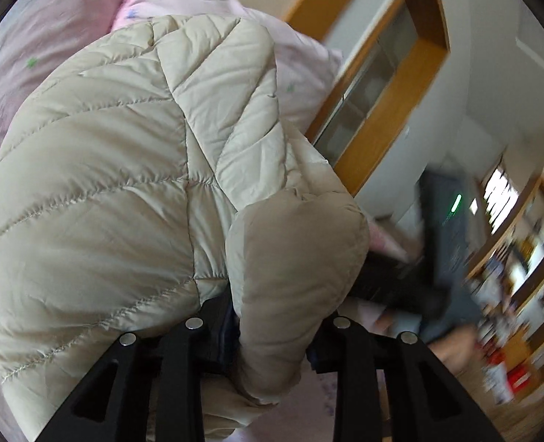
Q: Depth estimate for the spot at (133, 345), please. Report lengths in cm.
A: 6.0 centimeters
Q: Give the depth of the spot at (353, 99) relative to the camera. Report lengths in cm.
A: 126.9 centimeters
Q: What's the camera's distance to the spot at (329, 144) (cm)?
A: 150.8 centimeters
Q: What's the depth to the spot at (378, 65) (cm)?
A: 109.0 centimeters
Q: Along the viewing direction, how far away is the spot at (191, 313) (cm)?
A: 8.8 centimeters
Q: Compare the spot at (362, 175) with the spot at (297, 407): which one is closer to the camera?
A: The spot at (297, 407)
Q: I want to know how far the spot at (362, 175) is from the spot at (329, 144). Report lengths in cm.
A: 35.0 centimeters
